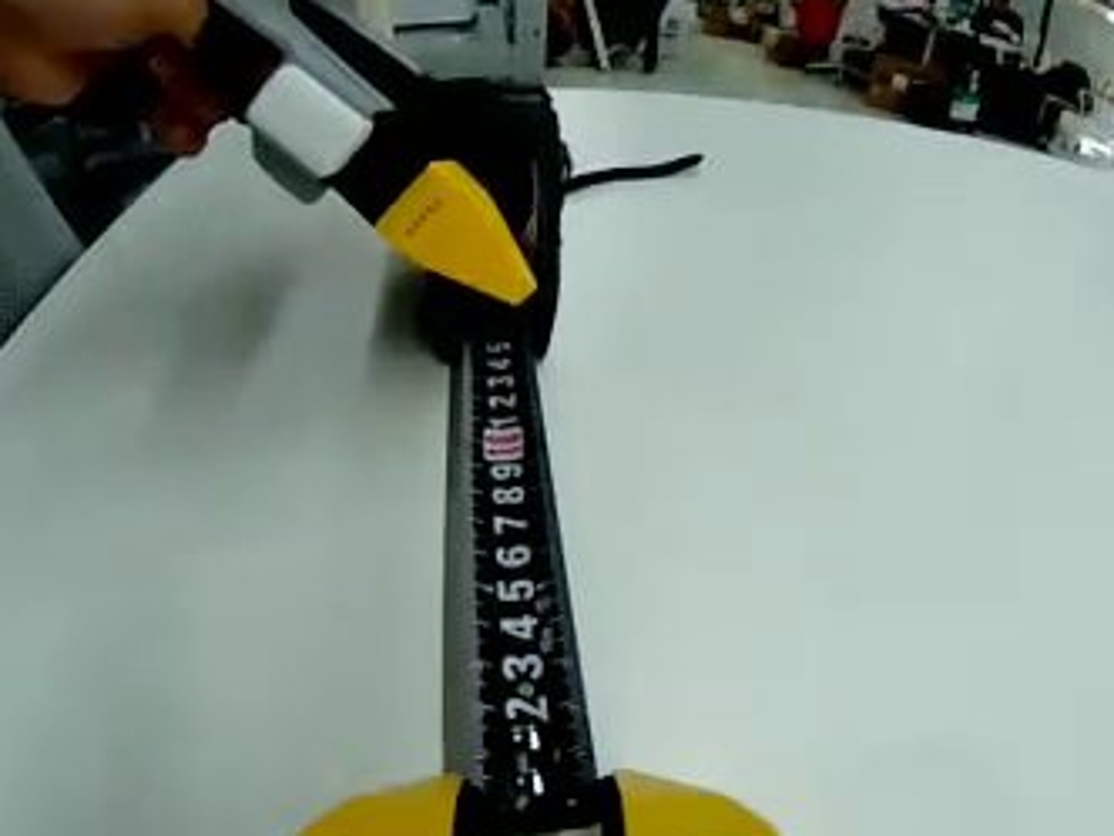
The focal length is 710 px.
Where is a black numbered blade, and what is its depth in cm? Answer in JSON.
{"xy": [518, 720], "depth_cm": 12.6}
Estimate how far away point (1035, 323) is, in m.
0.295
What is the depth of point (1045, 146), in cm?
370.0
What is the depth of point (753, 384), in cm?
24.1
